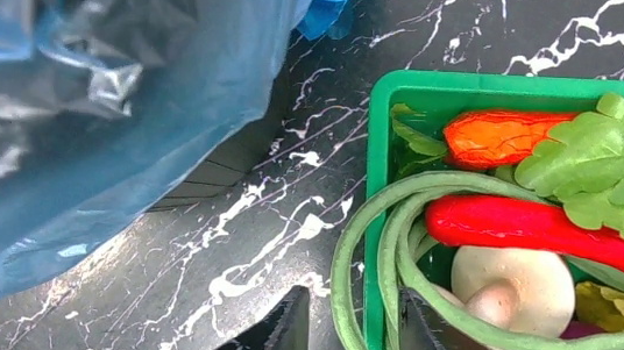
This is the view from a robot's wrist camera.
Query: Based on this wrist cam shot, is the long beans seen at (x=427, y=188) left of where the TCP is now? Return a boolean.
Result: false
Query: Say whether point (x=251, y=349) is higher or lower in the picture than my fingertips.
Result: lower
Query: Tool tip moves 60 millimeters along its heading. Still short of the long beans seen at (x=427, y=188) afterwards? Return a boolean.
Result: true
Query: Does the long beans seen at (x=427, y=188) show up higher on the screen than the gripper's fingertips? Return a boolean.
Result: true
